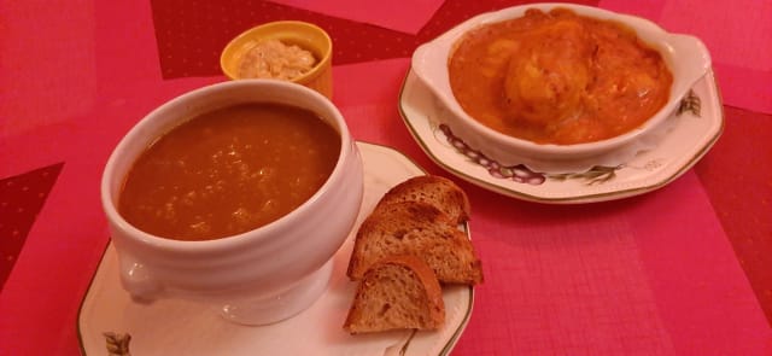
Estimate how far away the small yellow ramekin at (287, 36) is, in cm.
47.4
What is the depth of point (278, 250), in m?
0.249
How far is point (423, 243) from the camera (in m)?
0.314
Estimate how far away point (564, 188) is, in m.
0.390
